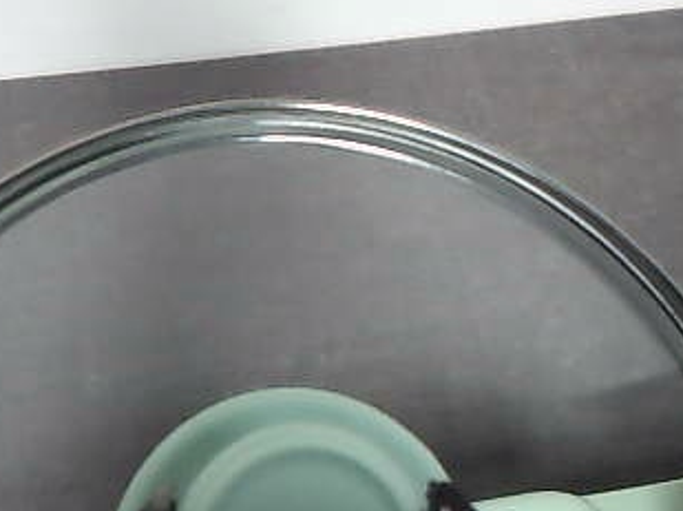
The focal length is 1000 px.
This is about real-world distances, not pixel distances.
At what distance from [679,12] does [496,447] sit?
34.4cm

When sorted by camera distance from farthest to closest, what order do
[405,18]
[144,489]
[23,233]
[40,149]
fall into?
[405,18] > [40,149] > [23,233] > [144,489]

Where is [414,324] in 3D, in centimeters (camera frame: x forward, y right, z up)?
(54.2, 3.9, -3.7)

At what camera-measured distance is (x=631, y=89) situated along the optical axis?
25.69 inches

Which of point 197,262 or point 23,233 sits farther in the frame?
point 197,262

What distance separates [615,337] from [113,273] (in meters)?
0.27

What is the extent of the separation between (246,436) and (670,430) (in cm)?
46.5

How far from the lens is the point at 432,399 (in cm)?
53.4

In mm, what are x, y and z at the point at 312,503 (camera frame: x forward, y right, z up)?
(109, -3, -27)

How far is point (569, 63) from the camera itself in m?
0.66

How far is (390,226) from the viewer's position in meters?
0.55

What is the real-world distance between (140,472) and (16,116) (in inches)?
20.06

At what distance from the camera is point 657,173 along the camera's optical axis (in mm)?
622

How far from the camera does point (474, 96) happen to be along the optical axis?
63.9cm

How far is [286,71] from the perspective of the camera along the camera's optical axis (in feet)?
2.08

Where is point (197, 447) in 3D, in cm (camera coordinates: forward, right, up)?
(11.9, -1.7, -2.3)

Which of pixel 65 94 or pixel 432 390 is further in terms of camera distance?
pixel 65 94

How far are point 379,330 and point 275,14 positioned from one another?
0.688ft

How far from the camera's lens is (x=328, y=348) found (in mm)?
536

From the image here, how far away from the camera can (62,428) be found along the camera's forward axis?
49.8cm

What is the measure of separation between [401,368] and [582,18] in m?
0.29

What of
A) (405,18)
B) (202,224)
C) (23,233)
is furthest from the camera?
(405,18)

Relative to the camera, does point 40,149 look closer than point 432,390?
No
